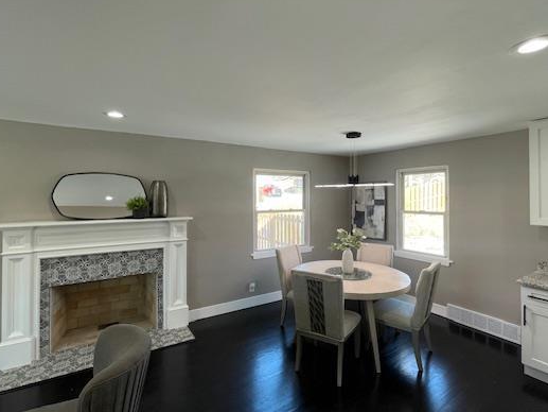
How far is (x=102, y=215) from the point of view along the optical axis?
131 inches

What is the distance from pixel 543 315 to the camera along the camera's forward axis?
256 cm

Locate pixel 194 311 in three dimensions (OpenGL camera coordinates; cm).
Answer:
(-106, -140, -392)

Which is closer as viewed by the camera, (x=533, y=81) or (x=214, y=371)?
(x=533, y=81)

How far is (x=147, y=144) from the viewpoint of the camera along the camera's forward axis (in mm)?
3566

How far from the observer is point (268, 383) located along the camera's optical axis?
2.63 m

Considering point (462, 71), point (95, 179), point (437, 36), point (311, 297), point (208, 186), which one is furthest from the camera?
point (208, 186)

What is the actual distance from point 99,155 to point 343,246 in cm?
307

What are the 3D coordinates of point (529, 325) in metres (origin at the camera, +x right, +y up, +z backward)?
(2.36, -1.09, -2.64)

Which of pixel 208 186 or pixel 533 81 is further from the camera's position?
pixel 208 186

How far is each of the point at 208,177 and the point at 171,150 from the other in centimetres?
60

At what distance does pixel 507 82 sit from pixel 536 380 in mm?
2666

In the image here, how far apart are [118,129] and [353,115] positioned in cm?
261

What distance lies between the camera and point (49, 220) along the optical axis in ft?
10.2

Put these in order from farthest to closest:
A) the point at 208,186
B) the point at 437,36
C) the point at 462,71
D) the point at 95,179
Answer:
the point at 208,186
the point at 95,179
the point at 462,71
the point at 437,36

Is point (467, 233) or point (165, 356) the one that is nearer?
point (165, 356)

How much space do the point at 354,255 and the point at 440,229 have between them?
1547mm

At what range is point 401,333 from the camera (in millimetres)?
3592

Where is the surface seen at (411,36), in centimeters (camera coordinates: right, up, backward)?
(65, 80, -128)

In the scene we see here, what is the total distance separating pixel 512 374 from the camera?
2711 millimetres

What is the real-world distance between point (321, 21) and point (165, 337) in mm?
3552

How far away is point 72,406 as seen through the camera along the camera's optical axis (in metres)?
1.63

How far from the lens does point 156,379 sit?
8.91 ft
